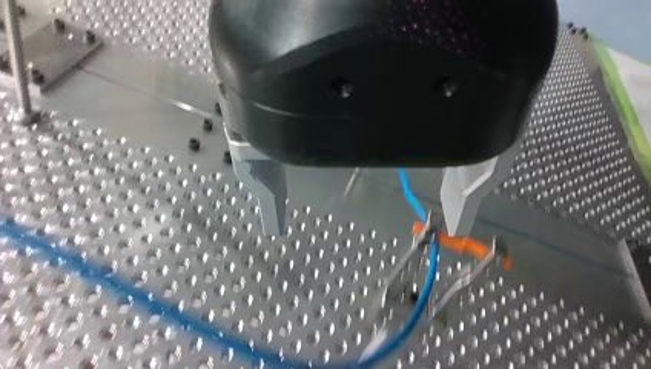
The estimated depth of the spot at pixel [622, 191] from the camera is 58.5 cm.
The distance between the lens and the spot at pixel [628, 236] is 52.0 cm.
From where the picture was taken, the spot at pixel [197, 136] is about 41.3 cm away.
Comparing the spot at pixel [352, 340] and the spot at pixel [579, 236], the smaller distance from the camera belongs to the spot at pixel [352, 340].
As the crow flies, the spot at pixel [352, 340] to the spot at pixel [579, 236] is 30.4 cm.
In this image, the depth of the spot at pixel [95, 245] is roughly 31.1 cm.
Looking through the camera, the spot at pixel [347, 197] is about 42.0 cm away.
